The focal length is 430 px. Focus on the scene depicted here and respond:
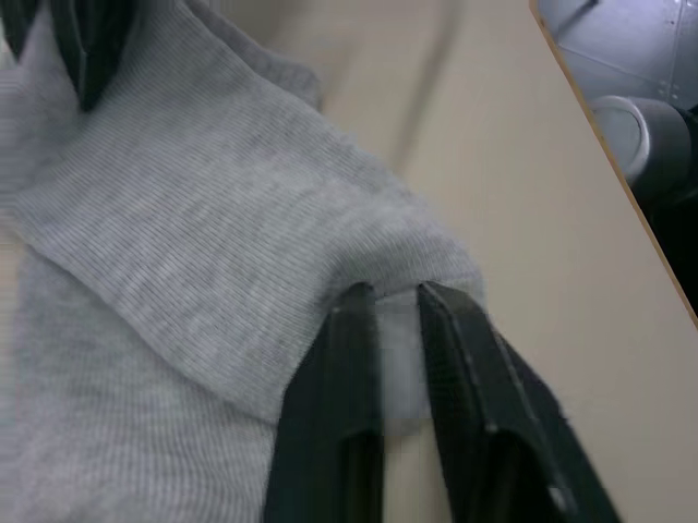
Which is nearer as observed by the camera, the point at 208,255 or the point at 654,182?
the point at 208,255

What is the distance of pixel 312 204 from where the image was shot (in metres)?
0.105

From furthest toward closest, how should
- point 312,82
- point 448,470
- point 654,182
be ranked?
point 654,182 > point 312,82 > point 448,470

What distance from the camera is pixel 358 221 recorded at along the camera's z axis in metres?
0.102

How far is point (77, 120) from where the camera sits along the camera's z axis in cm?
11.8

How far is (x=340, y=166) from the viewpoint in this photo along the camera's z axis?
116 millimetres

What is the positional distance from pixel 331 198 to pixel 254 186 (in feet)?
0.064

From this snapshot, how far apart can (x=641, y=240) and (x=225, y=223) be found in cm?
12.8

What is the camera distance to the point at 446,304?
7.9 centimetres

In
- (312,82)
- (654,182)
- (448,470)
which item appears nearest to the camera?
(448,470)

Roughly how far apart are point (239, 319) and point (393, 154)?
0.259 ft

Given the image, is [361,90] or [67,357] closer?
[67,357]

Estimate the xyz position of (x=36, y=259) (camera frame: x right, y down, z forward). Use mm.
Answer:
(-75, 0, 101)

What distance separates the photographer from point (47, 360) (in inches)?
3.48

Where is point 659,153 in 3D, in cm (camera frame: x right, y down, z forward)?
(20.2, -7.0, 27.5)

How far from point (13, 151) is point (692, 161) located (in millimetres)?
344

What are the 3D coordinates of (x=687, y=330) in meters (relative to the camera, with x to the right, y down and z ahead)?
(0.098, 0.020, 0.122)

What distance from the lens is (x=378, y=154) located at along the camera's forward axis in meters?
0.139

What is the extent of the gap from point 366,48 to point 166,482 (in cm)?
15.6

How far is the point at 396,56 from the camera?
0.539 ft

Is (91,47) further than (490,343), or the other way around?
(91,47)

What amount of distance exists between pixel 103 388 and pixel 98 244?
3.2 cm

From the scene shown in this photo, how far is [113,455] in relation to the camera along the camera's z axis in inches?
3.03
